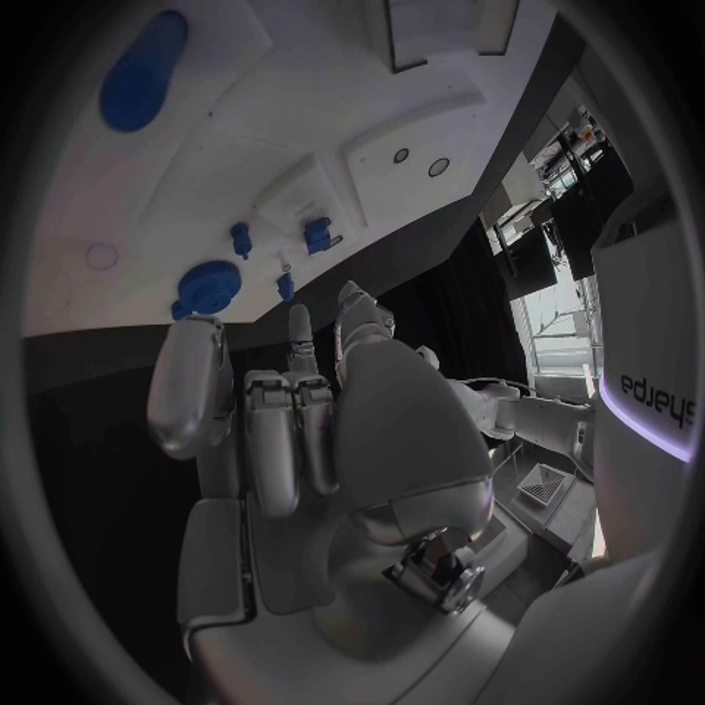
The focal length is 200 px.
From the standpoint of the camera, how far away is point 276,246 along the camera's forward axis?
6.77 inches

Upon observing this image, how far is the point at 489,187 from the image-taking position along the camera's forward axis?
21.2cm

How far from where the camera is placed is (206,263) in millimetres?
136

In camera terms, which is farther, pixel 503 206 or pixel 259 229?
pixel 503 206

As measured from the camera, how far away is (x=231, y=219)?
11.4 cm

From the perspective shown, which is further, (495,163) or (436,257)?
(436,257)

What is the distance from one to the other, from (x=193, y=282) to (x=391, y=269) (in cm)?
39.2

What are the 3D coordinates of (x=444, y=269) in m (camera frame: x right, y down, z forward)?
(0.694, -0.477, 1.269)

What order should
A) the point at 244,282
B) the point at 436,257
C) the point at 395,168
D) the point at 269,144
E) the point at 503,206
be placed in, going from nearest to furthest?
the point at 269,144 → the point at 395,168 → the point at 244,282 → the point at 436,257 → the point at 503,206

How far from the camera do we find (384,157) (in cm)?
11.4

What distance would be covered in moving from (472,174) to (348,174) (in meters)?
0.157

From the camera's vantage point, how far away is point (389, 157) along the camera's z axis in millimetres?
115

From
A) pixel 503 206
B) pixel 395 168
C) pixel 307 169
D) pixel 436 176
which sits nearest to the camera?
pixel 307 169

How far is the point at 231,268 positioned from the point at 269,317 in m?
0.214

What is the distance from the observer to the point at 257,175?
0.095 meters

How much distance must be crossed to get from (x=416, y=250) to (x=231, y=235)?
35.6 centimetres

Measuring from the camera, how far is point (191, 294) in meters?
0.140

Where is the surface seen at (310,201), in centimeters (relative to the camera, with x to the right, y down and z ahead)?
(-2.8, -9.0, 12.9)

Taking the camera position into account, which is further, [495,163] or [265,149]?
[495,163]

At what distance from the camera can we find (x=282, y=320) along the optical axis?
0.423m

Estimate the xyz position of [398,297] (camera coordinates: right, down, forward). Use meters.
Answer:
(0.351, -0.303, 1.309)

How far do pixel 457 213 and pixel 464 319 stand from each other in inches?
46.62

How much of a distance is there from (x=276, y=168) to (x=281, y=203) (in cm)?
2.2
